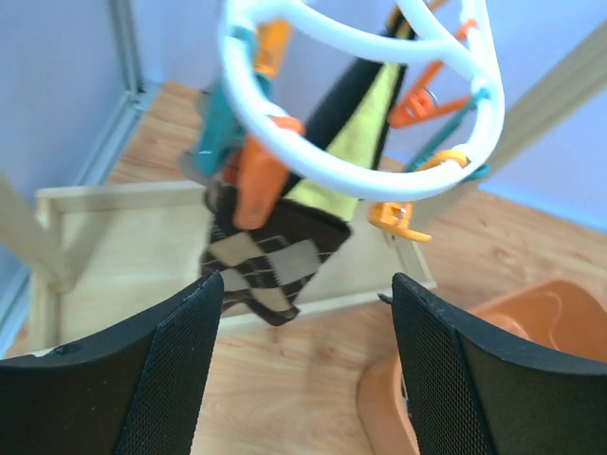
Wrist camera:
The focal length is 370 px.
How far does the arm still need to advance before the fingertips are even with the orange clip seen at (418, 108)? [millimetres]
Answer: 123 millimeters.
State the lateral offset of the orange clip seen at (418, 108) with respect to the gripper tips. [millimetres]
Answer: Right by 67 millimeters.
